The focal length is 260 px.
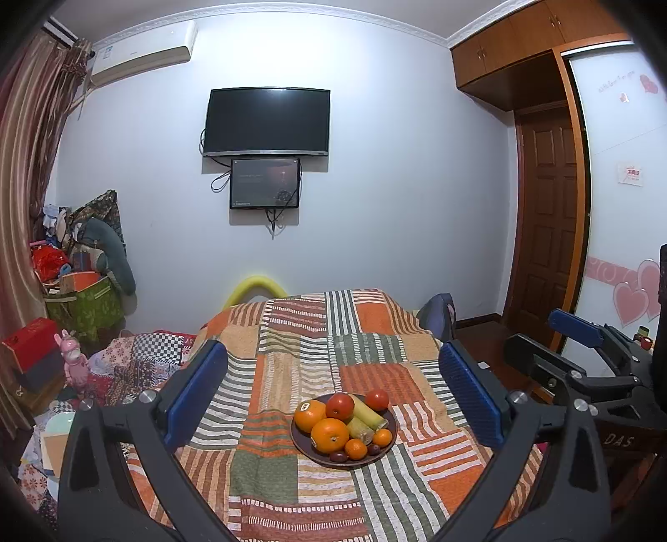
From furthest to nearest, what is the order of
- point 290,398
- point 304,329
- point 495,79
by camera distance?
point 495,79 → point 304,329 → point 290,398

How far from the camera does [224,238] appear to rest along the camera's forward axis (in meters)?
1.394

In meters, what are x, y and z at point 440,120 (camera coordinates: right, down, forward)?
(0.776, -1.078, 1.525)

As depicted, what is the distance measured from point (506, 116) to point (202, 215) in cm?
261.8

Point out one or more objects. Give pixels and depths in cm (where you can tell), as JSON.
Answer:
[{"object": "smaller screen", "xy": [264, 183], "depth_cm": 130.4}, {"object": "air conditioner", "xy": [141, 58]}, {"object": "wooden door", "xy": [550, 225], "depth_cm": 146.9}, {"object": "curtain", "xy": [29, 166]}, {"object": "television", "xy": [267, 121], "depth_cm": 123.0}, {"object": "striped cloth", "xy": [292, 342], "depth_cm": 67.0}]

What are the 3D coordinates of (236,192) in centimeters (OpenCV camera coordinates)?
(-52.9, -41.3, 127.9)

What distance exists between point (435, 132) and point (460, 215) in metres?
0.645

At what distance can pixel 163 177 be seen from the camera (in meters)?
1.208

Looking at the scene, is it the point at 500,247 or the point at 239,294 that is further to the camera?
the point at 500,247

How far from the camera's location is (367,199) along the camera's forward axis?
154.4 cm

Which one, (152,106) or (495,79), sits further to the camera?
(495,79)

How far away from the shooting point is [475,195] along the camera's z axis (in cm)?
173.6

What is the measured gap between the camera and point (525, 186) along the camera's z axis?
1666 millimetres

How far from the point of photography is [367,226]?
158.5 cm

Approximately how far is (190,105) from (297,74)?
0.687 meters

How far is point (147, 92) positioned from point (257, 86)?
778mm

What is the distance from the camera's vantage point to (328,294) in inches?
36.72

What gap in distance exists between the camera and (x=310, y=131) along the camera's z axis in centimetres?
130.4
